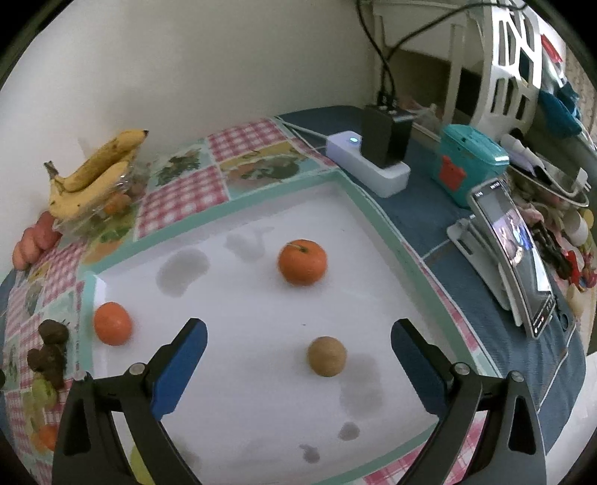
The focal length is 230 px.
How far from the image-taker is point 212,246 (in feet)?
0.68

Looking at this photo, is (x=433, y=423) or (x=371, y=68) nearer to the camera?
(x=433, y=423)

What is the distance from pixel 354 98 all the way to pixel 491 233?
448 mm

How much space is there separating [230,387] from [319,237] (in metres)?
0.14

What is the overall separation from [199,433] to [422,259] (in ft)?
0.77

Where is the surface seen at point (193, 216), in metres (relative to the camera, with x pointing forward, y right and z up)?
(0.195, -0.097, 0.037)

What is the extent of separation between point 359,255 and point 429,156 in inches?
9.64

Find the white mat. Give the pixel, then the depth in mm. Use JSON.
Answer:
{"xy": [239, 373], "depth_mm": 144}

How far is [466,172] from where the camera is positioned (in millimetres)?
195

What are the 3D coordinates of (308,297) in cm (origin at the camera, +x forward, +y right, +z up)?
(17.4, 0.8, -3.1)

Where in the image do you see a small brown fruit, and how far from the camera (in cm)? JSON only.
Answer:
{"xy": [327, 356], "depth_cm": 12.8}

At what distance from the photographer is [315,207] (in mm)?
225

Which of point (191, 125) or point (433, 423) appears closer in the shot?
point (433, 423)

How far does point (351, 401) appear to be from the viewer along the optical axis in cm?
12.9

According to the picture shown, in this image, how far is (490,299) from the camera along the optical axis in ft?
0.51

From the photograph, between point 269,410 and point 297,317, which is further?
point 297,317

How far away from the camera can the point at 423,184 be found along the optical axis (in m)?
0.25

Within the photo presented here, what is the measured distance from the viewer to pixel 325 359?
0.13 m

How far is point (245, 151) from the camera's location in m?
0.32
